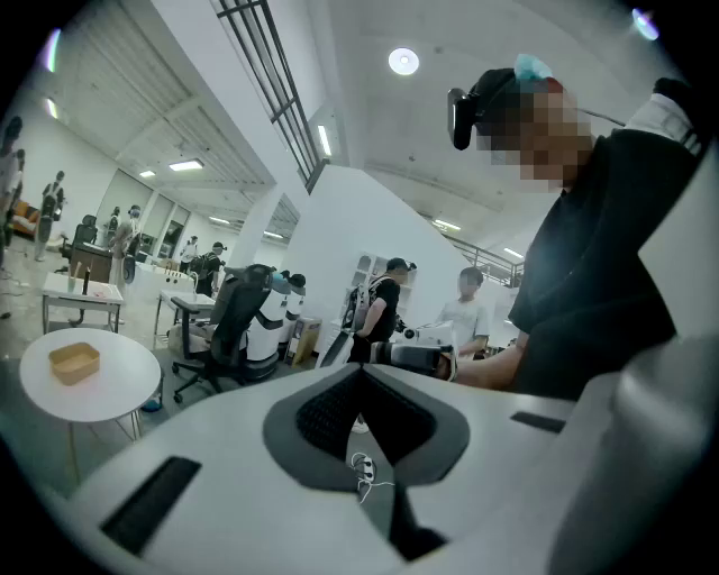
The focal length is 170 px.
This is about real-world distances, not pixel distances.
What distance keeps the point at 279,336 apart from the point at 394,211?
8.901 ft

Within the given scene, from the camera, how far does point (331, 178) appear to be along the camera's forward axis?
3.096 m

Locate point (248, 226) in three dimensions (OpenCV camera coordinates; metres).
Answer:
(-1.508, -0.811, 2.056)

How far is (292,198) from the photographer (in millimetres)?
2587

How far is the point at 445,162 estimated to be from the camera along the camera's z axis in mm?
3949

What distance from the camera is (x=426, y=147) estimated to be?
3.738m

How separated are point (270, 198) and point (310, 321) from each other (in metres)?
1.848

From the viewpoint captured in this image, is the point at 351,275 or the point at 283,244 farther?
the point at 283,244

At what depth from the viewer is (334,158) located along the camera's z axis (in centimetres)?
445.8

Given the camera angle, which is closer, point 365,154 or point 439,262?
point 439,262

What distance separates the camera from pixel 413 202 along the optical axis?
6.280 metres

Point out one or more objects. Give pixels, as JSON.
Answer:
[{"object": "small tan container", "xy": [74, 363]}]

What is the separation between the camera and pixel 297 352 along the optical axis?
2.086 metres

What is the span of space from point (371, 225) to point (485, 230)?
19.307 feet

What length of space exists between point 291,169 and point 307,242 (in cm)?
123.5

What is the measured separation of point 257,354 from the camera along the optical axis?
146.0cm

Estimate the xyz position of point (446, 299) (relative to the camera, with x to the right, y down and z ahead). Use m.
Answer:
(1.525, 0.252, 2.722)

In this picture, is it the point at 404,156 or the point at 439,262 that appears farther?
the point at 404,156
